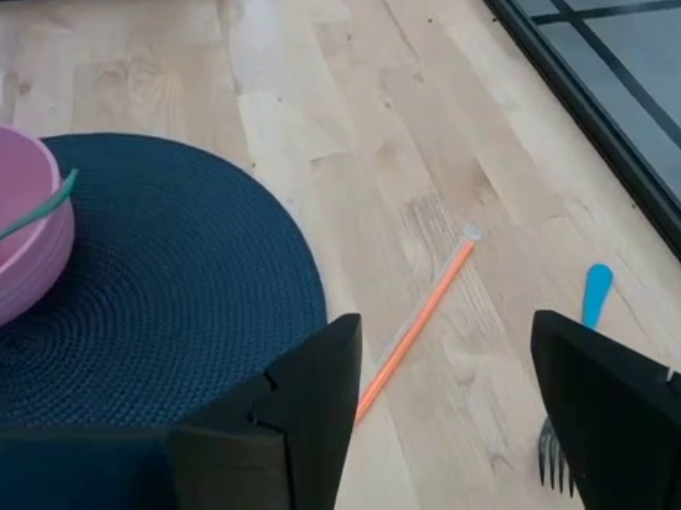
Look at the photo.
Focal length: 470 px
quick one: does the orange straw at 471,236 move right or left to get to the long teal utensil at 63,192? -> Left.
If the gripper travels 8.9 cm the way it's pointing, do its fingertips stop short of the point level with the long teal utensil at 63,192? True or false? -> True.
